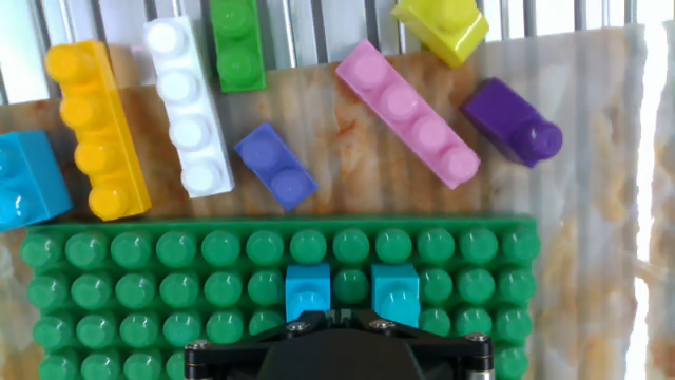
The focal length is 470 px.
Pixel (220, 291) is 1.6 inches above the table.
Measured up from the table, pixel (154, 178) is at 0.0 inches.
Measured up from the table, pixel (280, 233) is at 1.1 inches.
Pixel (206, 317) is 1.0 inches above the table.
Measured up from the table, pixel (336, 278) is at 1.4 inches.
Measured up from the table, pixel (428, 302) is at 1.4 inches.
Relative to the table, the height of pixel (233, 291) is 1.6 inches.
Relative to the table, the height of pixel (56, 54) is 1.4 inches.
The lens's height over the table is 14.8 inches.
